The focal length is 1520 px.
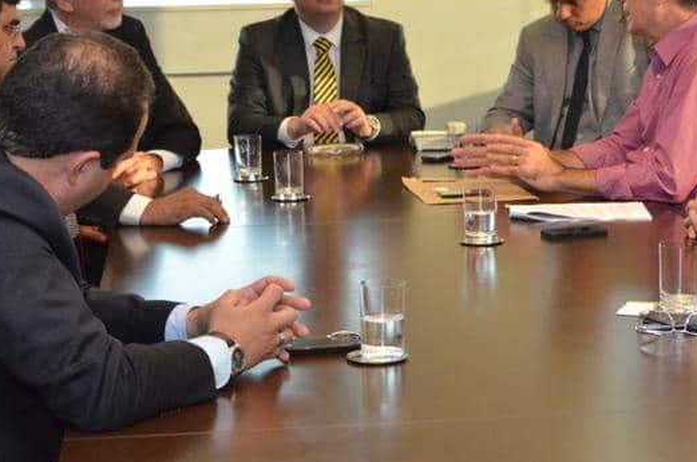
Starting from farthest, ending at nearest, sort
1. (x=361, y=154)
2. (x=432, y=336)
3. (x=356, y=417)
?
1. (x=361, y=154)
2. (x=432, y=336)
3. (x=356, y=417)

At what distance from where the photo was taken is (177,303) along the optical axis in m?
2.66

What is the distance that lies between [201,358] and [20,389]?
0.31 meters

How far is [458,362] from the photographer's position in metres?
2.34

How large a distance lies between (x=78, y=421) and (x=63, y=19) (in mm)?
3177

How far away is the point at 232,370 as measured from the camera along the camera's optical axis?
226 centimetres

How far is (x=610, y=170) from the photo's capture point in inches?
157

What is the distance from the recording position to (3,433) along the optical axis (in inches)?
90.9

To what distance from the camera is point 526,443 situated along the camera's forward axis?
1918mm

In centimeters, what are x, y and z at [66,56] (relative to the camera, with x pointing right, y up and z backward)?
(-42, 26, -230)

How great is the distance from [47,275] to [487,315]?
0.81m

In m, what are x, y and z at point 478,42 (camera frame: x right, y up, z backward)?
(0.69, 1.00, -8.05)

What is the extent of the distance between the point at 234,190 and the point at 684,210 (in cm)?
131

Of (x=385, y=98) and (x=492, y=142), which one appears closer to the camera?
(x=492, y=142)

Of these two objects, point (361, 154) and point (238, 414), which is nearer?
point (238, 414)

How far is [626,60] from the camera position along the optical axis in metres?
5.17

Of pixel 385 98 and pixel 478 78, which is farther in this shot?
pixel 478 78

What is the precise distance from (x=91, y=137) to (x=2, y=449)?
1.59 ft

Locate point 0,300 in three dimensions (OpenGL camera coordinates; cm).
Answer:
(-48, -10, -214)

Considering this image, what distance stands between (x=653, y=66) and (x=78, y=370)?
2550 millimetres

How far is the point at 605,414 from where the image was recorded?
80.2 inches

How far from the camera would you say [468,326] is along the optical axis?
2.56 meters

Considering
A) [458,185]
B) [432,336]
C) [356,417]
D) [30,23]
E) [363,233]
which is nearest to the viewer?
[356,417]
